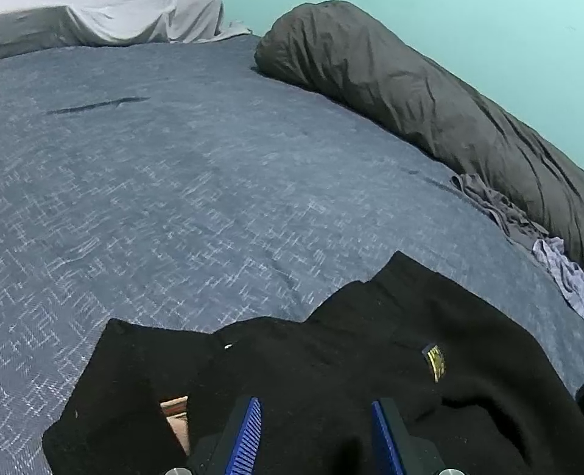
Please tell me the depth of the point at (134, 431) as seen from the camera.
around 0.139 metres

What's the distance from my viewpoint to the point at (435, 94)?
around 0.731 metres

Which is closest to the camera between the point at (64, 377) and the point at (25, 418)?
the point at (25, 418)

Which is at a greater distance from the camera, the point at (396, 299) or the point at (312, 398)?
the point at (396, 299)

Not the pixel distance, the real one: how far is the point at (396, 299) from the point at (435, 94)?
around 0.633 metres

